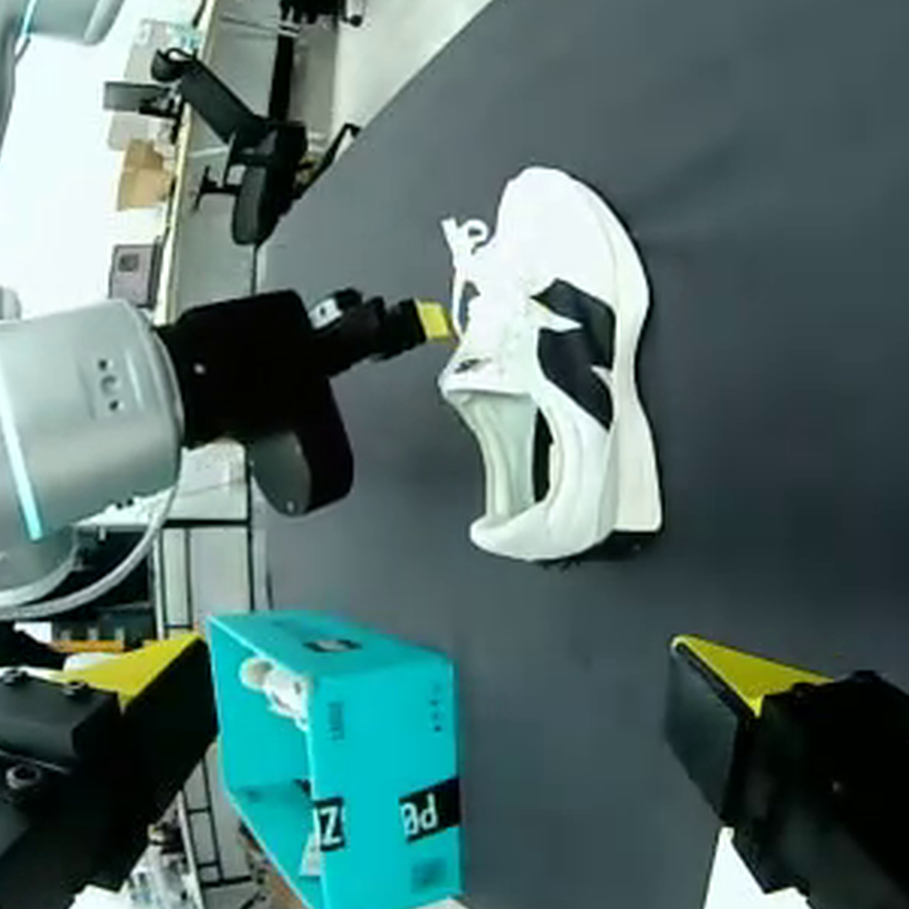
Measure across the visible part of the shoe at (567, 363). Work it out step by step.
Actual size ≈ 12.9 cm
Edges: (444, 371), (634, 360)
Size in pixels = √((634 − 444)² + (371 − 360)²) = 190 px
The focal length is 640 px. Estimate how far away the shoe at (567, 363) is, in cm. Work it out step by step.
Depth = focal length × actual size / size in pixels = 640 × 12.9 / 190 = 43.5 cm
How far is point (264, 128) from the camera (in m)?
2.405
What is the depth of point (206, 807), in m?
2.970
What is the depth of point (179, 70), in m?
2.291
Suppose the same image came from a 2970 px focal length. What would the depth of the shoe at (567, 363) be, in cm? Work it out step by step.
Depth = focal length × actual size / size in pixels = 2970 × 12.9 / 190 = 201.6 cm
